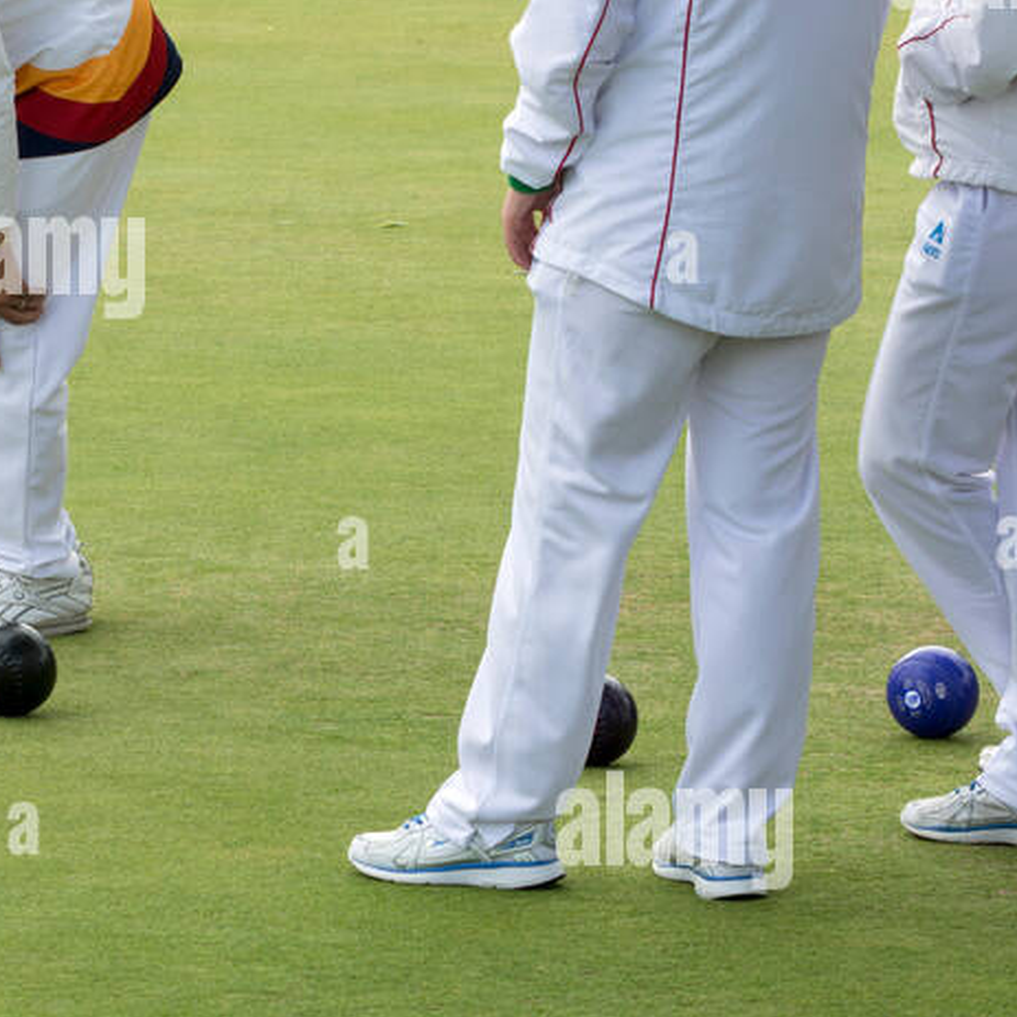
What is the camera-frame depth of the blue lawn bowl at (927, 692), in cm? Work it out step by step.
Edge pixels: (932, 645), (932, 740)
Actual size parallel to the image plane ≈ 15.8 cm
Size in pixels = 740 - 645 = 95 px
Focal length ≈ 3550 px
Depth = focal length · actual size / size in pixels = 3550 · 15.8 / 95 = 590.4 cm
